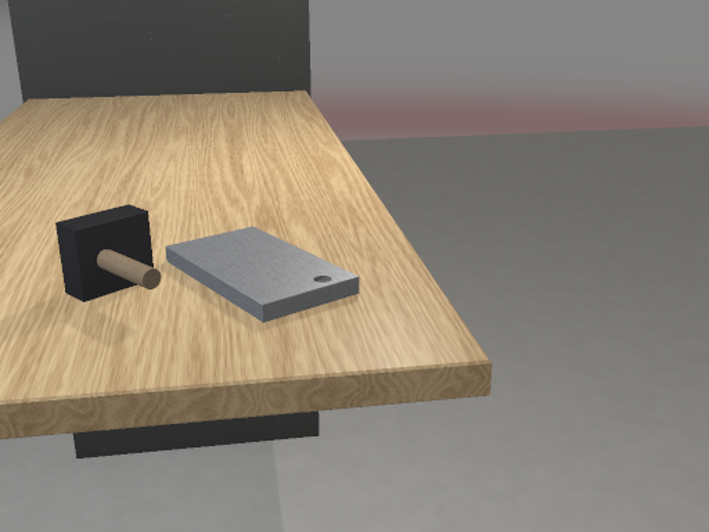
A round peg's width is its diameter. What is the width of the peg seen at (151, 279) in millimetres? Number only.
18
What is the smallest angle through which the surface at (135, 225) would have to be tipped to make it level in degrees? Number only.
90
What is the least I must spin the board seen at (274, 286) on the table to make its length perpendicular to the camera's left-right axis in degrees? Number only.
37
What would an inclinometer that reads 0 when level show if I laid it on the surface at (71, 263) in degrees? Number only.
90
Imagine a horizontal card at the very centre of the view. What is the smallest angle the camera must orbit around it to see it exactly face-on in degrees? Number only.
69
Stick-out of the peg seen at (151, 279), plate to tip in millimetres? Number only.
69
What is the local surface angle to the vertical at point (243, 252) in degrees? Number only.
90
